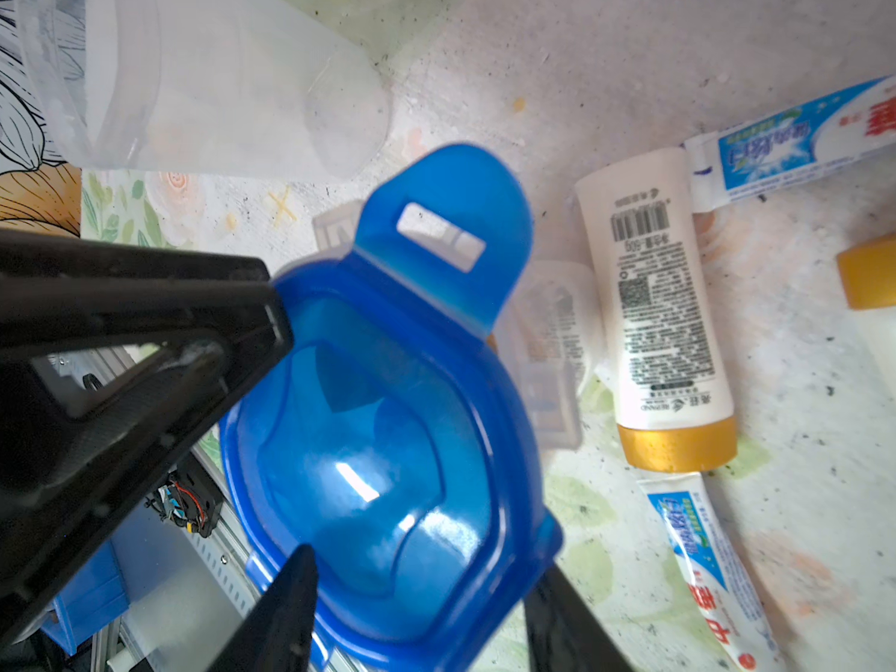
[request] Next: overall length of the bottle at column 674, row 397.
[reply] roughly 120 millimeters
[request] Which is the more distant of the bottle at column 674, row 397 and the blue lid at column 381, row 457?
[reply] the bottle
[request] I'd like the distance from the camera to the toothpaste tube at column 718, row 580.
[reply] roughly 175 millimeters
